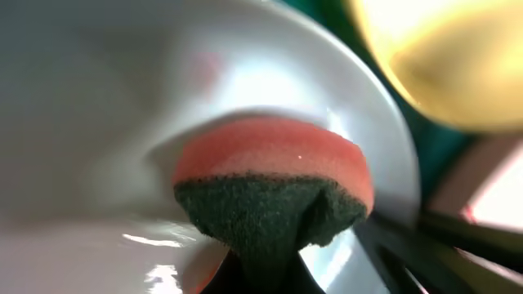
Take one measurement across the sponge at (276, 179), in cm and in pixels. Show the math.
Real span: about 4.9 cm
Edge pixels: (210, 235), (333, 133)
Span in the image = sqrt((333 - 210)^2 + (235 - 133)^2) = 160 px
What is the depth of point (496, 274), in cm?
8.8
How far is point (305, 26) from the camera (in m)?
0.074
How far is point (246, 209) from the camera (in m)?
0.065
